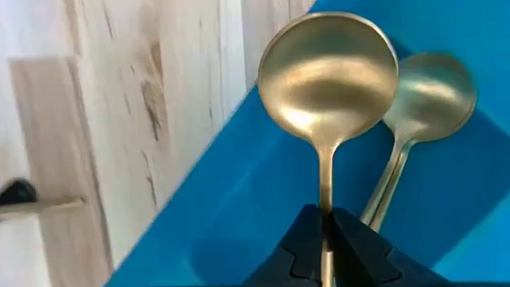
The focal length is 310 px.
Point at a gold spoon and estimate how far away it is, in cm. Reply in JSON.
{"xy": [327, 72], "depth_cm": 9.1}
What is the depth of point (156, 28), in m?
0.159
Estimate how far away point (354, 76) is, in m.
0.091
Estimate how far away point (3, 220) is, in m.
0.188
